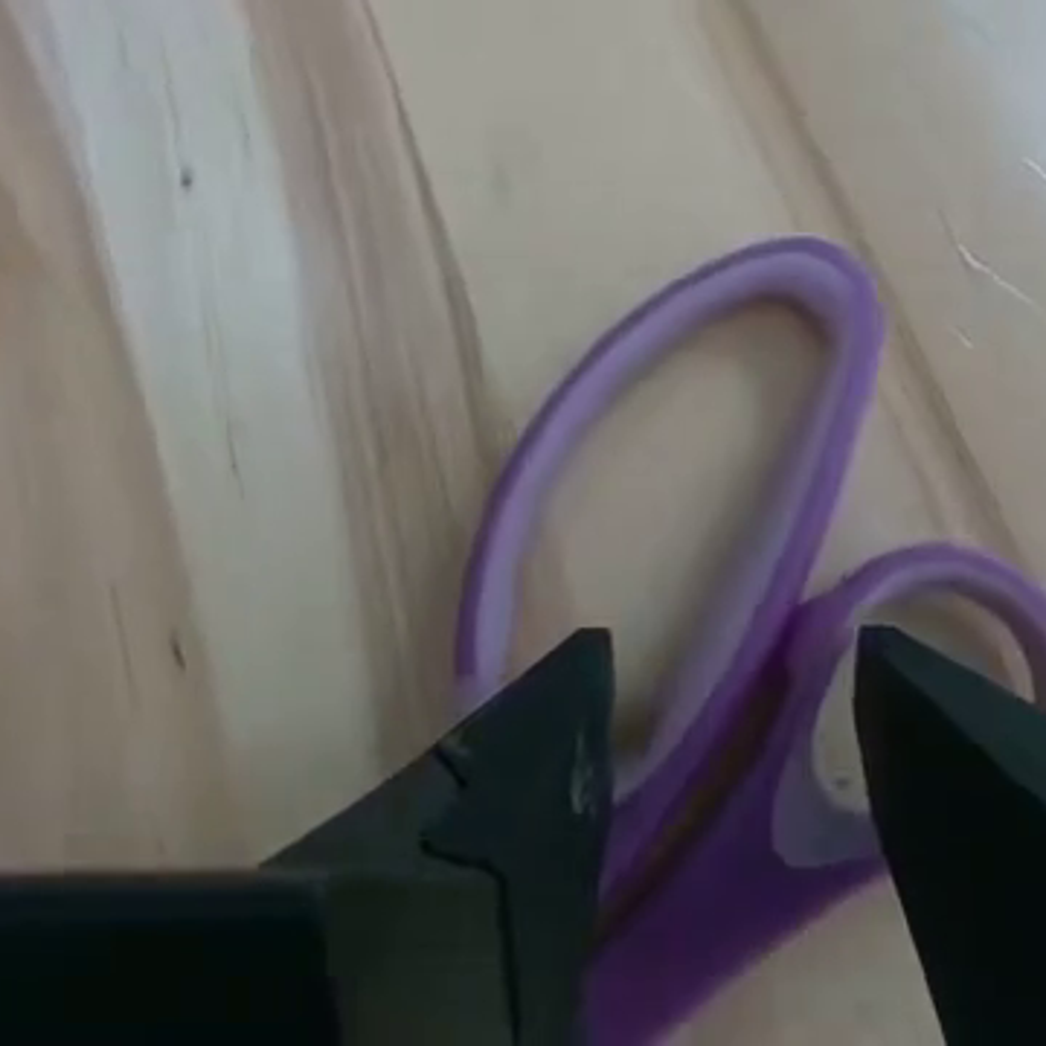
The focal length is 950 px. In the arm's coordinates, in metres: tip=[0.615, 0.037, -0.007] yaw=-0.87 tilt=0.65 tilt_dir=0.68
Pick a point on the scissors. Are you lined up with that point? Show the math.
Scissors: at (774, 855)
Spot straight below the gripper: (756, 680)
Offset right in the image ≈ 0.001 m
Offset up in the image ≈ -0.019 m
Image right, in the arm's axes = (cos(yaw), sin(yaw)) = (cos(-0.87), sin(-0.87)) = (0.645, -0.764)
Image up, in the arm's axes = (-sin(yaw), cos(yaw)) = (0.764, 0.645)
Move = offset right × image right + offset up × image up = 0.001 × (0.645, -0.764) + (-0.019) × (0.764, 0.645) = (-0.014, -0.013) m
Goal = tip + move = (0.615, 0.037) + (-0.014, -0.013) = (0.601, 0.024) m
Distance to move = √((-0.014)² + (-0.013)²) = 0.019 m
Lined up (within 0.02 m)? 0.019 < 0.02, so yes
